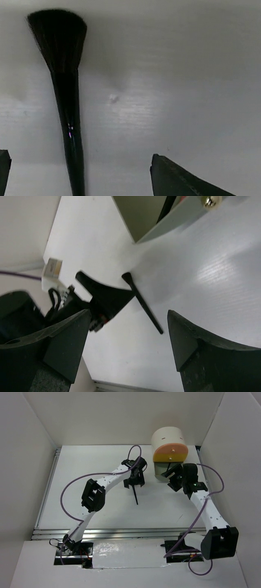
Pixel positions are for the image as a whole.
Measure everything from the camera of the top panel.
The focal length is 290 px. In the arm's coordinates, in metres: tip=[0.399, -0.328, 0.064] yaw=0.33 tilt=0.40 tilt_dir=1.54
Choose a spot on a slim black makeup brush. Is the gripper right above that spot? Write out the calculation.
Slim black makeup brush: at (68, 124)
Going straight down, the gripper lands at: (71, 124)
Error right in the picture ~ -0.002 m
Error up in the picture ~ 0.001 m
Picture right, in the arm's axes = (cos(yaw), sin(yaw)) = (cos(0.33), sin(0.33)) = (0.946, 0.324)
Picture up, in the arm's axes = (-sin(yaw), cos(yaw)) = (-0.324, 0.946)
Move = error right * picture right + error up * picture up = -0.002 * (0.946, 0.324) + 0.001 * (-0.324, 0.946) = (-0.002, 0.000) m
Goal = tip + move = (0.399, -0.328) + (-0.002, 0.000) = (0.397, -0.328) m
Length of the move = sqrt((-0.002)**2 + 0.000**2) = 0.002 m
Lined up (within 0.02 m)? 0.002 < 0.02, so yes
